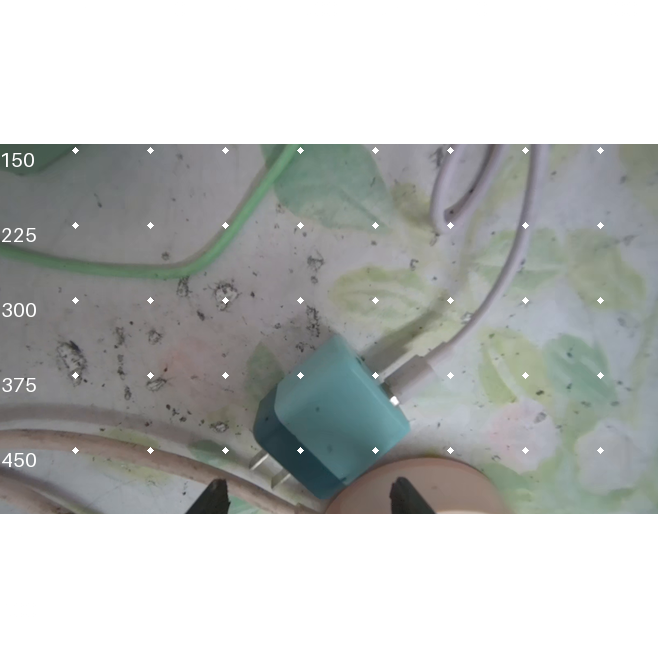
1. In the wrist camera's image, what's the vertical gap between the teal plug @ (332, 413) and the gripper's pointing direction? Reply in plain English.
In the gripper's frame, the teal plug @ (332, 413) sits relative to its pointing line, up or down, at 1 inch up.
